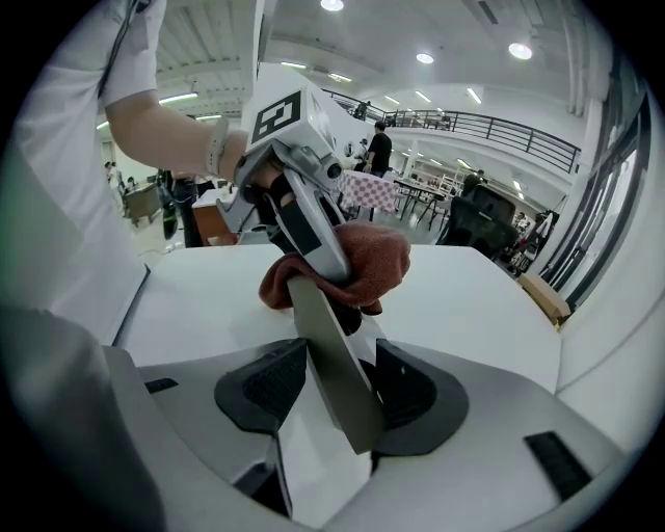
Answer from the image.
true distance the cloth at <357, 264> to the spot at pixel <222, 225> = 1.86 meters
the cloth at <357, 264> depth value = 0.12 meters
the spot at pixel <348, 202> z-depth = 2.02 meters
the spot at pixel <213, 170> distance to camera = 0.15 meters
